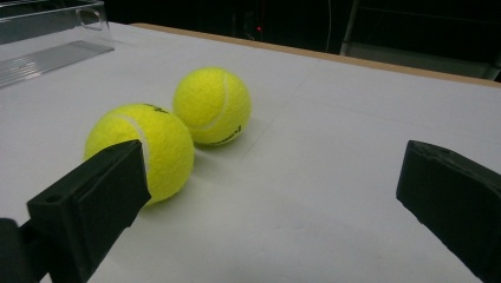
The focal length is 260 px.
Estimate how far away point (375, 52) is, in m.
1.408
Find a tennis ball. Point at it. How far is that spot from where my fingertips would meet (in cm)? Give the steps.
Where the fingertips would meet: pixel (270, 161), depth ≈ 11.2 cm
Tennis ball: pixel (141, 122), depth ≈ 14.7 cm
Ahead = object depth - fingertip depth = 14.7 - 11.2 = 3.5 cm
Right of the fingertips ≈ -7.1 cm
Down from the fingertips ≈ -2.0 cm
Distance = √(ahead² + right² + down²) = √(3.5² + (-7.1)² + (-2.0)²) = 8.2 cm
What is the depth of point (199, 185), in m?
0.193
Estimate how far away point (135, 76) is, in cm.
34.6
